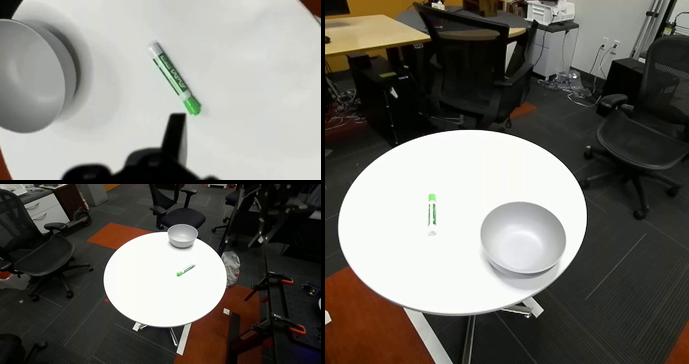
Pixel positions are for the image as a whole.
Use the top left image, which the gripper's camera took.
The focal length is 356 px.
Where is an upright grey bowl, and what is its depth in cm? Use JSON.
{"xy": [15, 76], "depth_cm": 59.3}
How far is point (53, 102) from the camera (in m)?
0.586
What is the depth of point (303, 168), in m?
0.524
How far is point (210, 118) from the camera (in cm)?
53.3
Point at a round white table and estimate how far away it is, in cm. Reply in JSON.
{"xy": [251, 33], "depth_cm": 48.1}
